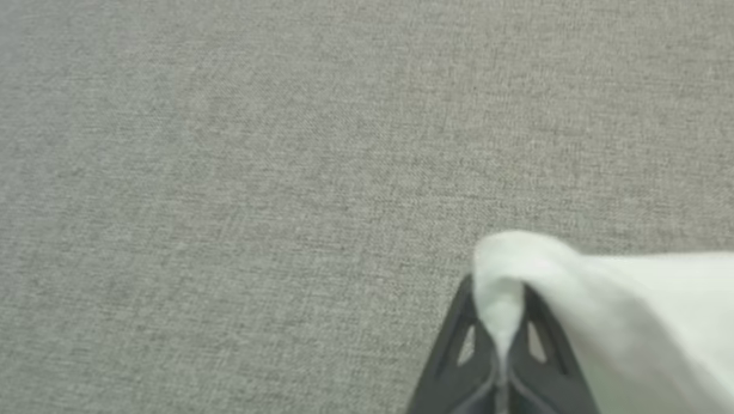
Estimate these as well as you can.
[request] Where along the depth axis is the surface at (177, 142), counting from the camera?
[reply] Approx. 0.202 meters.
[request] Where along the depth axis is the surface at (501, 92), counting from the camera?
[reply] Approx. 0.190 meters.
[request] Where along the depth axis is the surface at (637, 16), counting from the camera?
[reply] Approx. 0.206 meters.
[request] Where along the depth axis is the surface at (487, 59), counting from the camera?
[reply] Approx. 0.203 meters.
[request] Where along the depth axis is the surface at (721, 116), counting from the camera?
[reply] Approx. 0.166 meters.
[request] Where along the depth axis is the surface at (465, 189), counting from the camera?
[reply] Approx. 0.166 meters.
